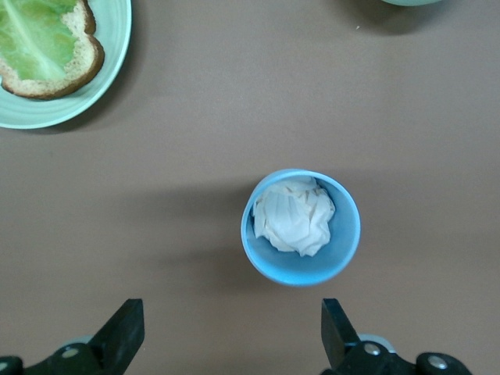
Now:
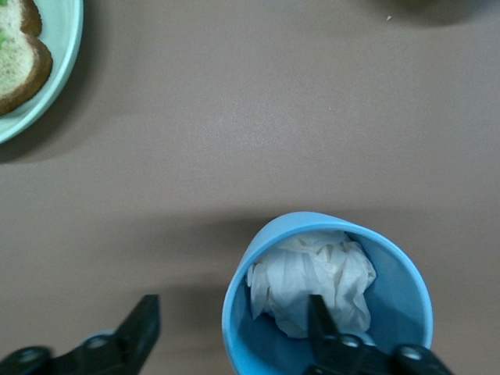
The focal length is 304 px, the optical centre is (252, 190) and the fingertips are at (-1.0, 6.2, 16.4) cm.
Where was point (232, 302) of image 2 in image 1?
[246, 224]
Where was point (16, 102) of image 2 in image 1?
[79, 86]
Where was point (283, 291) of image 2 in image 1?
[275, 219]
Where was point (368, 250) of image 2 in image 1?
[331, 194]
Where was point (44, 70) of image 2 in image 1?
[100, 62]
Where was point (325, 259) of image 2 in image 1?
[304, 201]
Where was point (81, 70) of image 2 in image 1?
[125, 61]
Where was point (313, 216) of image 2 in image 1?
[296, 170]
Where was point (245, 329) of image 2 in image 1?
[253, 242]
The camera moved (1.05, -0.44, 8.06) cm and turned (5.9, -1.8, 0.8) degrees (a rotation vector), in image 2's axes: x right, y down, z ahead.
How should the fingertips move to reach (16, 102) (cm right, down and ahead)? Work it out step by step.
In image 1: (79, 86)
Lens distortion: small
Corrected for the turn = (79, 86) rotated by (-5.9, 1.8, -0.8) degrees = (95, 124)
Parallax in x = 95 - 16 = 79 px
Pixels from centre = 95 - 252 = -157 px
Depth = (focal length × move right - pixels from centre × move ahead) / parallax = (304 × 1.05 - (-157) × 8.06) / 79 = (319.2 - (-1265.42)) / 79 = 1584.62 / 79 = 20.1 cm
Right of the camera ≈ -15.8 cm
Down from the camera ≈ -5.9 cm
Offset = (right, down, depth) - fingertips = (-15.8, -5.9, 20.1) - (-1.0, 6.2, 16.4) = (-14.8, -12.1, 3.7) cm
Between the fingers? no
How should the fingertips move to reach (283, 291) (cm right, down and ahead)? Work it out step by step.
In image 1: (275, 219)
Lens distortion: small
Corrected for the turn = (275, 219) rotated by (-5.9, 1.8, -0.8) degrees = (286, 251)
Parallax in y = 251 - 291 = -40 px
Pixels from centre = 251 - 190 = 61 px
Depth = (focal length × move down - pixels from centre × move ahead) / parallax = (304 × (-0.44) - 61 × 8.06) / (-40) = (-133.76 - 491.66) / (-40) = -625.42 / (-40) = 15.6 cm
Right of the camera = (x - centre x) × depth / focal length = (283 - 252) × 15.6 / 304 = 1.6 cm
Down from the camera = (y - centre y) × depth / focal length = (291 - 190) × 15.6 / 304 = 5.2 cm
Offset = (right, down, depth) - fingertips = (1.6, 5.2, 15.6) - (-1.0, 6.2, 16.4) = (2.6, -1.0, -0.8) cm
Between the fingers? maybe
